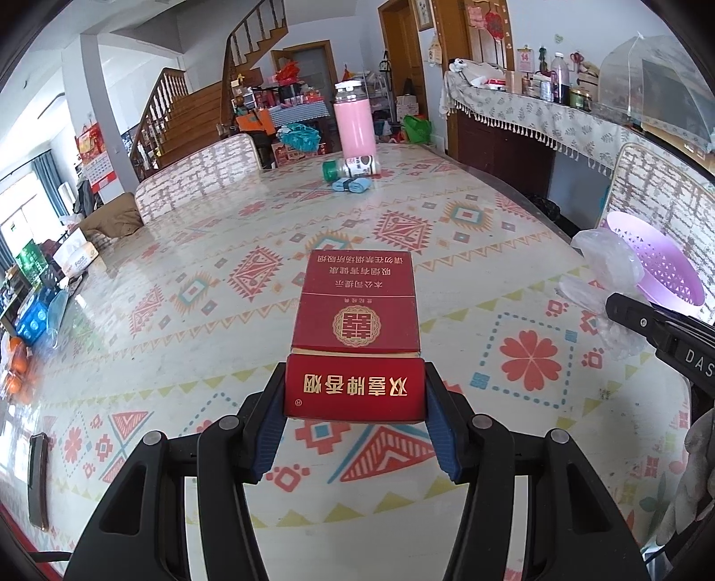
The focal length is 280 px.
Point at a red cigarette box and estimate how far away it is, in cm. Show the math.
Position in the image: (356, 321)
Edges: (293, 335), (418, 337)
Span in pixels = √((418 - 293)² + (337 - 335)²) = 125 px
Physical span ≈ 5.3 cm
Depth = focal length × physical span / span in pixels = 280 × 5.3 / 125 = 11.9 cm
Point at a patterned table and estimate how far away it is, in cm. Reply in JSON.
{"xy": [222, 312], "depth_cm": 27.4}
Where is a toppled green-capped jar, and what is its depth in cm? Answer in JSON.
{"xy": [352, 166], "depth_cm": 45.2}
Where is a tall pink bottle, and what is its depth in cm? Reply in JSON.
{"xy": [354, 123], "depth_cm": 44.6}
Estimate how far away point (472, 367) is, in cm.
18.4
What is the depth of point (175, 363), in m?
0.23
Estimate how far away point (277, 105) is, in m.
2.44
